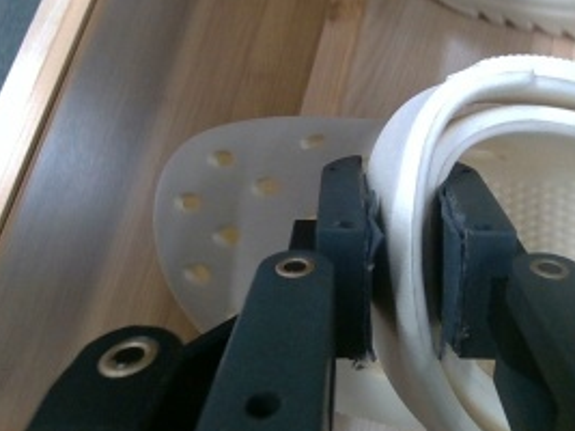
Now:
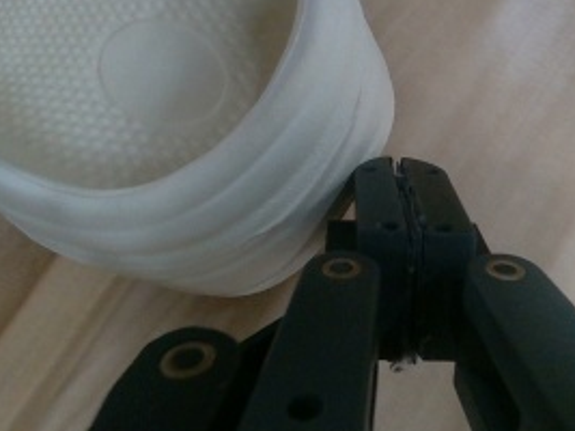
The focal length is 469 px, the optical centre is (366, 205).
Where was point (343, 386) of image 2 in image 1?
on the gripper
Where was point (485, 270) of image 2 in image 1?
on the gripper
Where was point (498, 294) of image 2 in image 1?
on the gripper
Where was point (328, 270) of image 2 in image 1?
on the gripper
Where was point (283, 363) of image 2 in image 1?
on the gripper
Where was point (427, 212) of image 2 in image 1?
on the gripper
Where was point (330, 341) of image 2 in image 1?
on the gripper
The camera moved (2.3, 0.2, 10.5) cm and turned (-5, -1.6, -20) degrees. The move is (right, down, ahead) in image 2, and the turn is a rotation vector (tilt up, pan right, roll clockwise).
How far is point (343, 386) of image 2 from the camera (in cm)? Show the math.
Same point in image 1: it moves with the camera, so can't triangulate
Depth by eye ≈ 5.3 cm
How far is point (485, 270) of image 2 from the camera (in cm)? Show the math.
Same point in image 1: it moves with the camera, so can't triangulate
Depth by eye ≈ 7.5 cm
